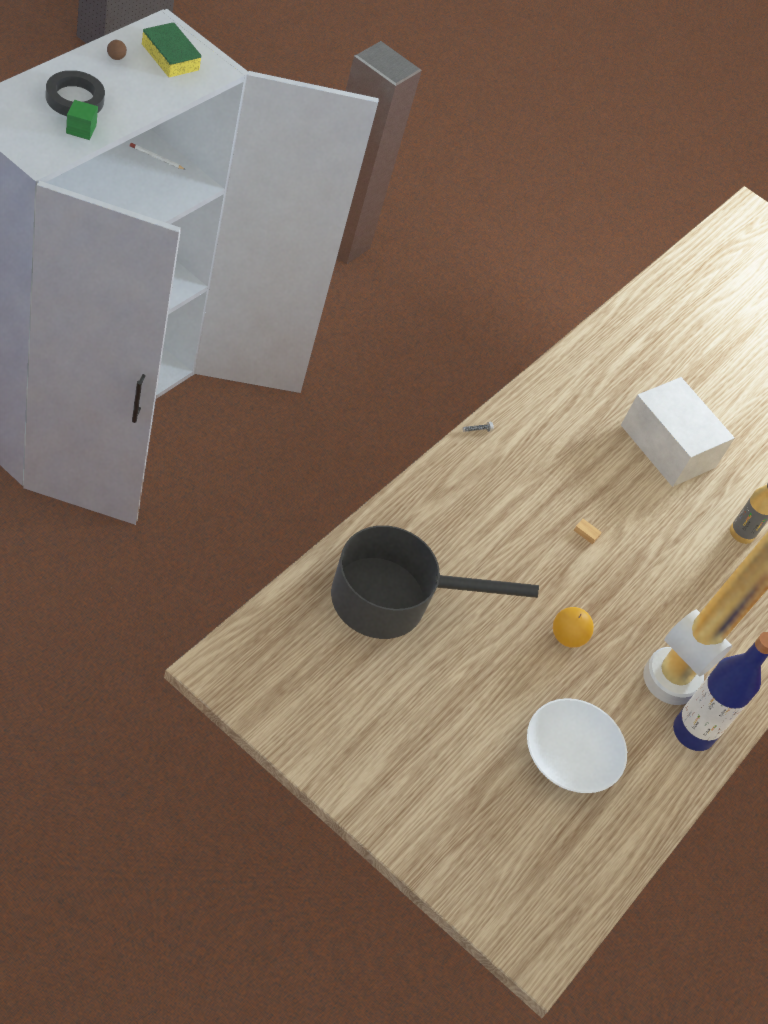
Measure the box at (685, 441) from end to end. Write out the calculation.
True size ≈ 19.6 cm
Edges: (643, 392), (709, 469)
Apparent size = √((709 − 643)² + (469 − 392)²) = 101 px
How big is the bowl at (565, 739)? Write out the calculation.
True size ≈ 17.0 cm
Edges: (530, 722), (624, 769)
Apparent size = √((624 − 530)² + (769 − 722)²) = 105 px
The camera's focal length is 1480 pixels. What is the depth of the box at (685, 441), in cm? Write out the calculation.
Distance = focal length × true size / apparent size = 1480 × 19.6 / 101 = 287.2 cm
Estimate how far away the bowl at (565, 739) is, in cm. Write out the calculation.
Distance = focal length × true size / apparent size = 1480 × 17.0 / 105 = 239.6 cm
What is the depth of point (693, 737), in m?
2.47
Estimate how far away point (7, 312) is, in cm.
310.4
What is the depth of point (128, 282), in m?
2.90
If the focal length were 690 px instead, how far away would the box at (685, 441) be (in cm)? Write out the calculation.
Distance = focal length × true size / apparent size = 690 × 19.6 / 101 = 133.9 cm
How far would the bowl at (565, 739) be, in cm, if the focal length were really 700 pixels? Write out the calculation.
Distance = focal length × true size / apparent size = 700 × 17.0 / 105 = 113.3 cm
